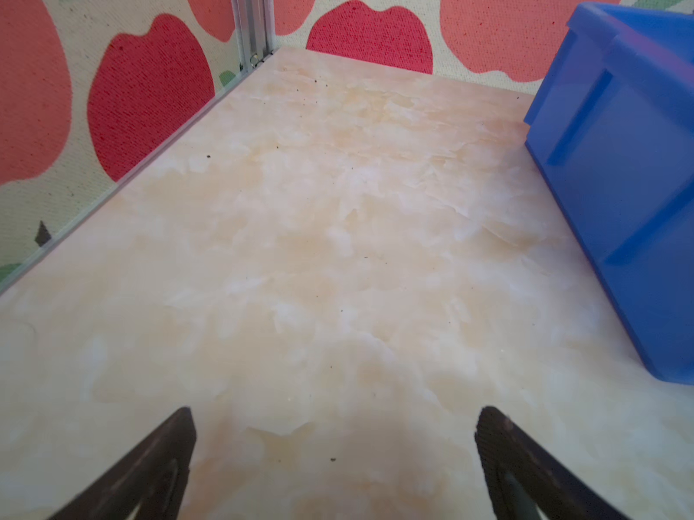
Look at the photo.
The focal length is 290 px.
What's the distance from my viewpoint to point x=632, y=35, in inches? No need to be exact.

7 inches

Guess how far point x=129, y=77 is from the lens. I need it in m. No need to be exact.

0.25 metres

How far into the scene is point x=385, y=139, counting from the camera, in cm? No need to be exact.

27 centimetres

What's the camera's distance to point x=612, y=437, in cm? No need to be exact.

14 centimetres

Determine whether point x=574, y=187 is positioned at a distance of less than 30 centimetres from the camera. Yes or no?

yes

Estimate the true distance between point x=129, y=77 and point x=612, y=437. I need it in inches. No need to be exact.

16 inches

